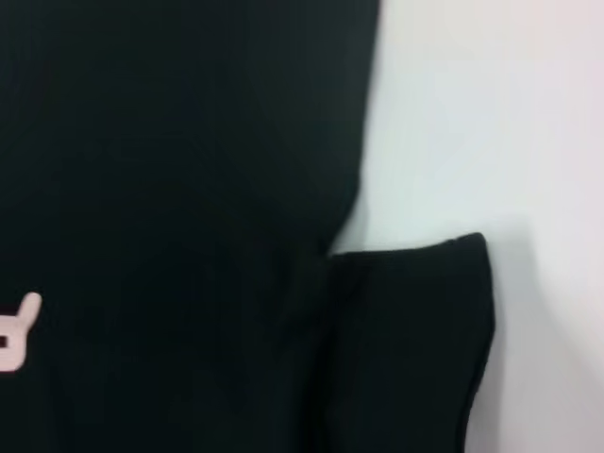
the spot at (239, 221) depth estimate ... 12.1 in
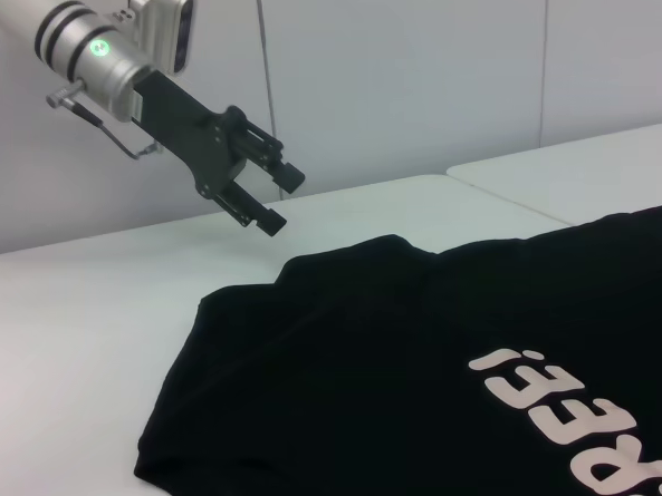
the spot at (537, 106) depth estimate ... 37.6 in
